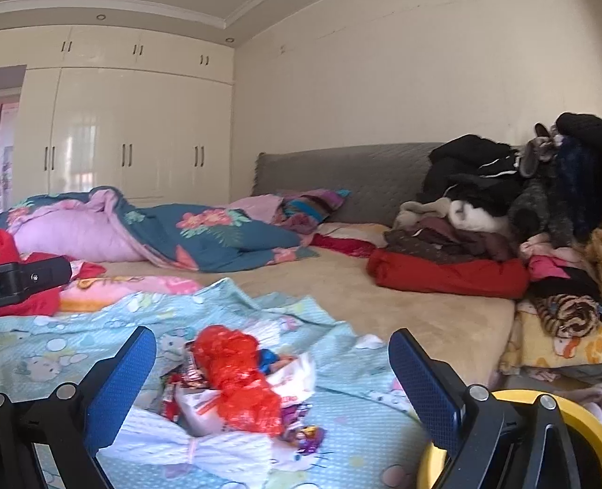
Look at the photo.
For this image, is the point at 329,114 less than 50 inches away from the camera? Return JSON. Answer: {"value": false}
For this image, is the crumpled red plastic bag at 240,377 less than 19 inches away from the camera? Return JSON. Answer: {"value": true}
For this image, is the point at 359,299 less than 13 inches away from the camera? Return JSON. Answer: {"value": false}
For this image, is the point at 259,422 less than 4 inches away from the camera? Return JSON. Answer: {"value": false}
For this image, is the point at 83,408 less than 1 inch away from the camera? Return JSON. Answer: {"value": false}
